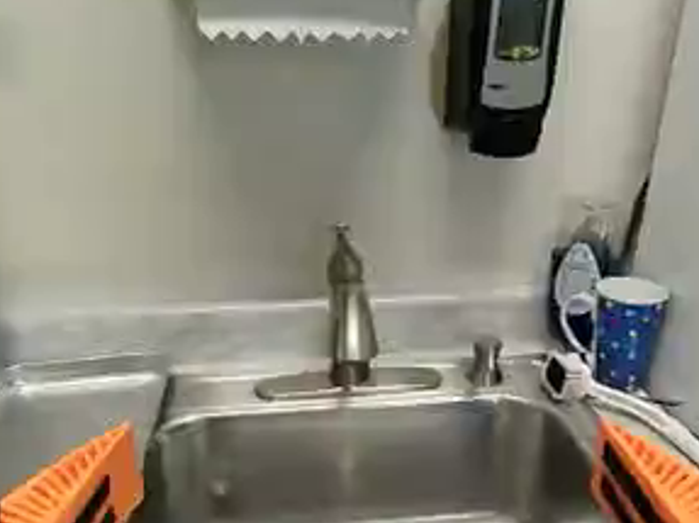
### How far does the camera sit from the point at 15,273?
Around 32.4 inches.

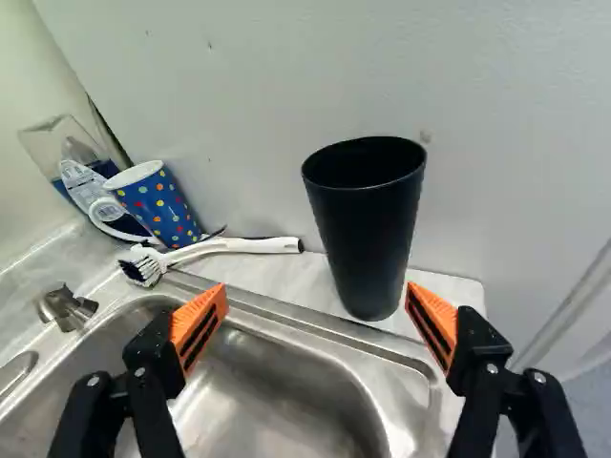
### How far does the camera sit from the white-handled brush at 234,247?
Around 14.5 inches.

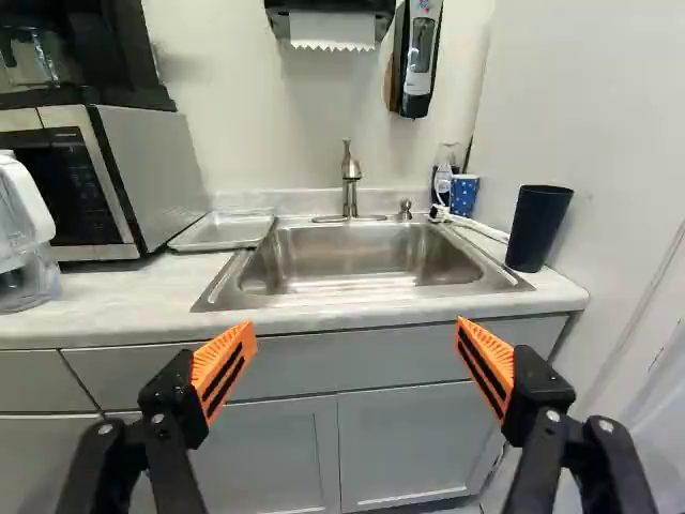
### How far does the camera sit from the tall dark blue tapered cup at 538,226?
Around 19.4 inches.

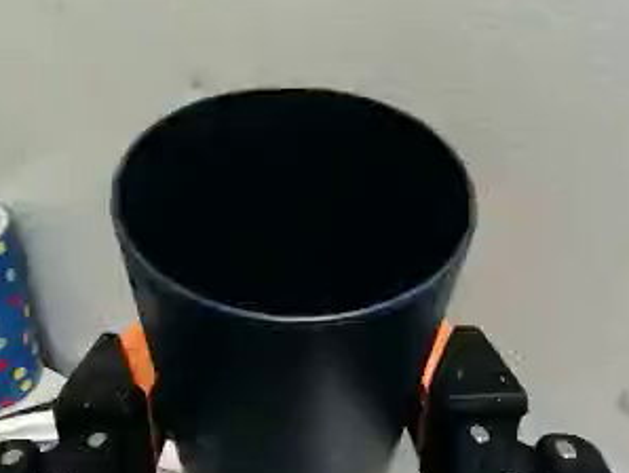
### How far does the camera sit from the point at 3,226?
Around 13.2 inches.

